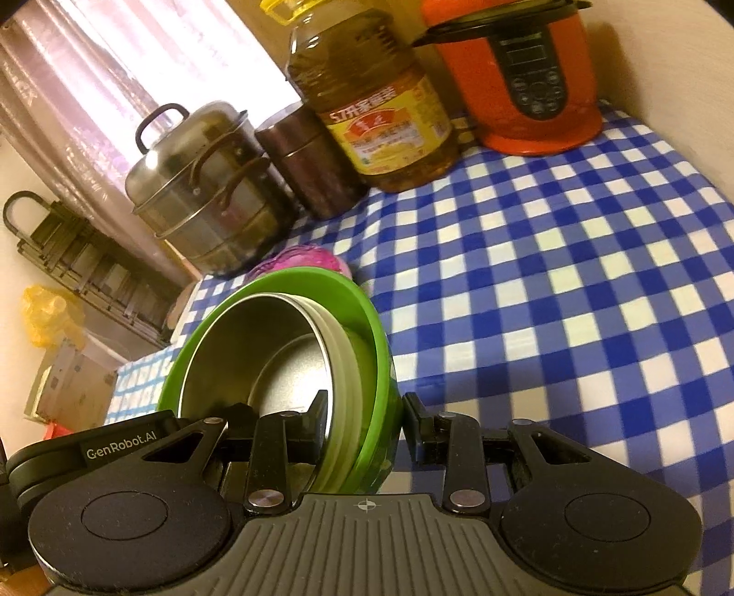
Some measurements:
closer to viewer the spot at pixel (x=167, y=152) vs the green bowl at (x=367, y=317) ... green bowl at (x=367, y=317)
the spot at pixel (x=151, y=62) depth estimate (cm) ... 98.9
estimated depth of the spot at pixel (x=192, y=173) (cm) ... 40.1
